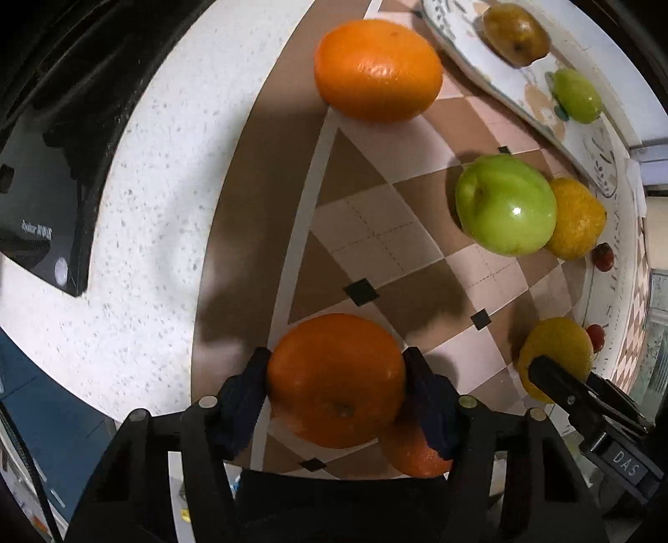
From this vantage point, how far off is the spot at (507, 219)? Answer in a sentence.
From where the picture was taken, the spot at (507, 219) is about 9.3 centimetres away.
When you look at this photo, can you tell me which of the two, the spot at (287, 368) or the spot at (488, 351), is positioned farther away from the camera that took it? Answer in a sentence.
Out of the spot at (287, 368) and the spot at (488, 351), the one further from the camera is the spot at (488, 351).
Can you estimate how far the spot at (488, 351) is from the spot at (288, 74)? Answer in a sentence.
In the real scene, the spot at (288, 74) and the spot at (488, 351) are separated by 21.8 centimetres, point to point.
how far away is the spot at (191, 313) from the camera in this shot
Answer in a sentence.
The spot at (191, 313) has a depth from the camera of 12.1 centimetres.
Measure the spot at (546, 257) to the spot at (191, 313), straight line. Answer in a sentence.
The direct distance between the spot at (546, 257) and the spot at (191, 313) works out to 24.6 centimetres.
